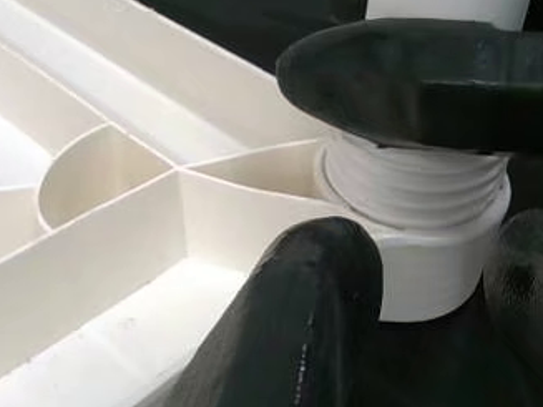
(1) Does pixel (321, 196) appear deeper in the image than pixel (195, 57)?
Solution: No.
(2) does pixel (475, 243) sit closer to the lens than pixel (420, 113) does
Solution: No.
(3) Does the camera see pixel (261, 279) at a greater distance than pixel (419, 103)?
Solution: No.
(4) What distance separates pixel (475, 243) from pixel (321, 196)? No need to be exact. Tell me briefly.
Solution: 4 cm
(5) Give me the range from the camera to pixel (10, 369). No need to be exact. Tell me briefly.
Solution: Estimated at 16 cm.
